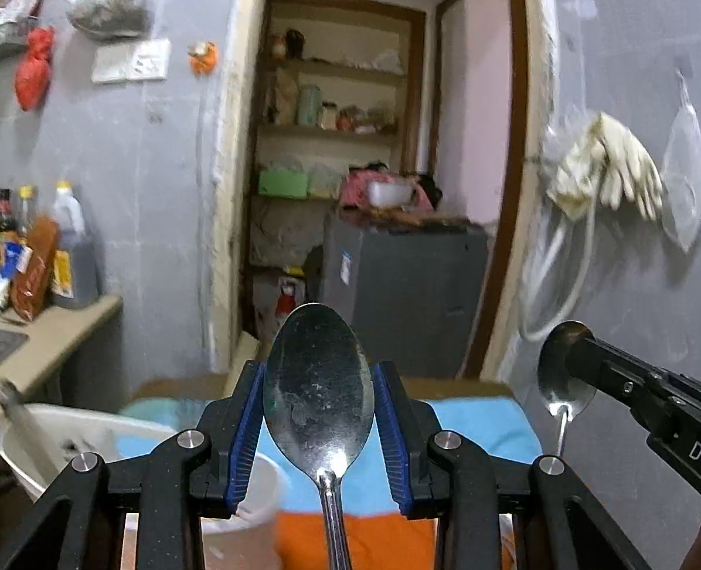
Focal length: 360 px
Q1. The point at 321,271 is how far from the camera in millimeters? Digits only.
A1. 1563

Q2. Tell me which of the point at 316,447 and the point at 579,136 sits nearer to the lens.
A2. point at 316,447

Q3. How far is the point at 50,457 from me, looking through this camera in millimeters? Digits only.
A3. 157

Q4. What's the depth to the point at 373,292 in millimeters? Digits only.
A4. 1147

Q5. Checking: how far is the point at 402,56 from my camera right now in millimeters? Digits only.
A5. 1771

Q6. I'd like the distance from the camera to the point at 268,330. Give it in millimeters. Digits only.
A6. 1780

